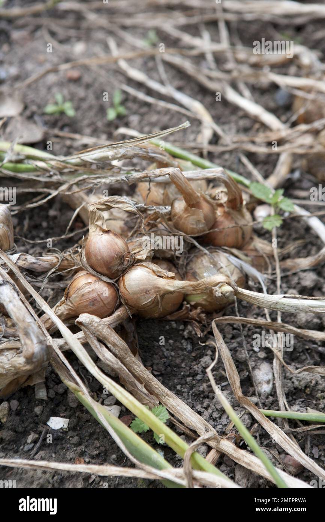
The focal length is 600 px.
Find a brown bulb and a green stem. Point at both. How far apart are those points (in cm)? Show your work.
Brown bulb: pixel (85, 298), depth ≈ 38.8 cm
Green stem: pixel (125, 436), depth ≈ 35.8 cm
Gap in the image plane ≈ 8.5 cm
Depth gap = 38.8 - 35.8 = 3.0 cm
Straight-line distance = sqrt(gap in the image plane^2 + depth gap^2) = sqrt(8.5^2 + 3.0^2) = 9.0 cm
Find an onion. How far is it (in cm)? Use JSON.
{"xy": [162, 289], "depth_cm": 38.7}
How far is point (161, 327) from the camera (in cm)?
43.0
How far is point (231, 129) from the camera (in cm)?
57.8
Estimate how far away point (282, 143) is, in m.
0.56
